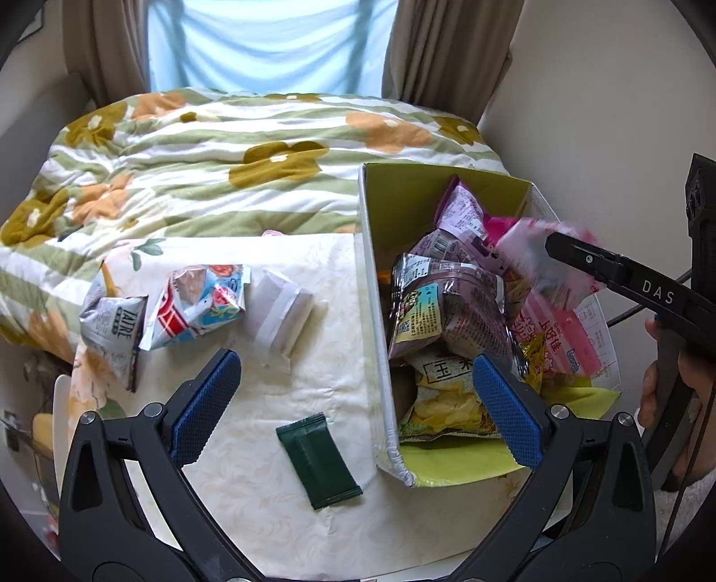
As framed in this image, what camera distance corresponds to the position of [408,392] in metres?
0.278

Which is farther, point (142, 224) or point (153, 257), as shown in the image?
point (142, 224)

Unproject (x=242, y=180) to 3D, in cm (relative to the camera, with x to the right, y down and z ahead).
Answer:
(-31.2, -25.6, 67.2)

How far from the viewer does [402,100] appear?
1.102 meters

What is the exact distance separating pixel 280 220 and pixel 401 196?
15.04 inches

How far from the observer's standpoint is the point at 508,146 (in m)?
0.994

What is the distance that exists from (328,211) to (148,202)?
53.4cm

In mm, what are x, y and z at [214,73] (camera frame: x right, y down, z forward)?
(-692, -976, 929)

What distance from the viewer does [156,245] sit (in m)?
0.347

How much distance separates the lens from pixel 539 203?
31.4 centimetres

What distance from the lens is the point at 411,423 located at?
220 millimetres

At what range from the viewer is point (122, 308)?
0.213m

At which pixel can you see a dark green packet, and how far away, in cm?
[316,461], 22.8 cm

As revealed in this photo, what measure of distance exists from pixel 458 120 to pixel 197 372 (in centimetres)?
135.9

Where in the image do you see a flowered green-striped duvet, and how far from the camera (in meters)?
[224,148], 0.725 meters

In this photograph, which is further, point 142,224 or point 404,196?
point 142,224

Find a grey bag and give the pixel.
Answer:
[114,331]

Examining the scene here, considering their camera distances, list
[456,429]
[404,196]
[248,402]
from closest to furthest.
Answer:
[456,429], [248,402], [404,196]

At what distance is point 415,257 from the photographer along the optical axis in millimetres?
253

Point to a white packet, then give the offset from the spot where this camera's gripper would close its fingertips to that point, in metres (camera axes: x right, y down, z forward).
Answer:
(280, 309), offset (-0.081, 0.002, 0.153)

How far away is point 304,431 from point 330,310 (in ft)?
0.478

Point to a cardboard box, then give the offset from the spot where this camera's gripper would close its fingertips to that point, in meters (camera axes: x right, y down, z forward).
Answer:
(374,287), offset (0.013, -0.026, 0.077)

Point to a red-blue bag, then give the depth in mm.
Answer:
[197,305], 244 mm
